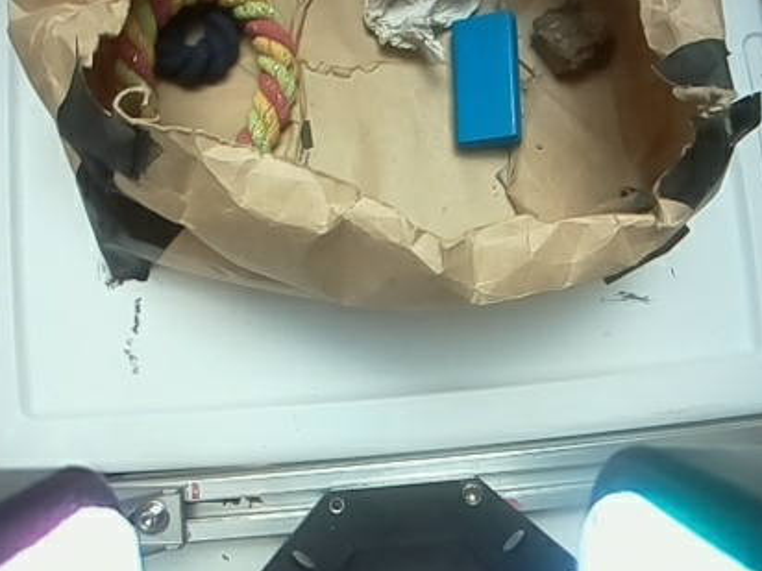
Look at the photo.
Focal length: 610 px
**The blue block at (485, 80) is fixed. To meet it, should the paper bowl at (335, 233) go farther from the camera or closer to the camera? Reply with one of those two words.**
farther

**To bring the paper bowl at (335, 233) to the blue block at (485, 80), is the motion to the right or to the left in the image?**
right

**On the screen, to get to the blue block at (485, 80), which vertical direction does the paper bowl at (335, 233) need to take?**
up

**Is the blue block at (485, 80) less wide than 20 mm?**
No.

